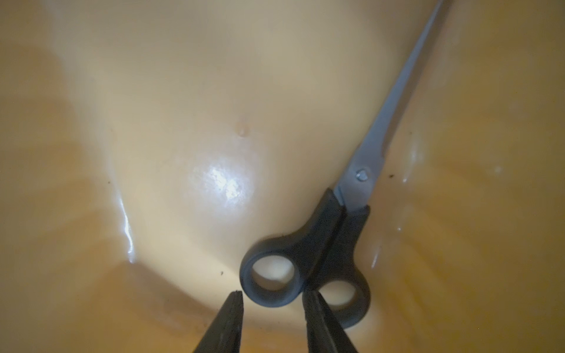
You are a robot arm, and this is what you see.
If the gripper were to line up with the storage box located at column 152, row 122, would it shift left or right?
Hmm, left.
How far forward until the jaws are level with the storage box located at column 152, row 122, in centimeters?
2.7 centimeters or so.
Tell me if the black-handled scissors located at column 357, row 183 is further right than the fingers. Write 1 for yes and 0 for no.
1
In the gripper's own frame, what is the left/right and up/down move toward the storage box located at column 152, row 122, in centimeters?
Shift 5.6 centimeters left and 7.1 centimeters up.
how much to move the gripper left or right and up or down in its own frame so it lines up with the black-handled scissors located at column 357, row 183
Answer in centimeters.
It's 3.6 centimeters right and 4.7 centimeters up.
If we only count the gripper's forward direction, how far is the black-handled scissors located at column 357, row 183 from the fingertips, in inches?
0.7 inches ahead.
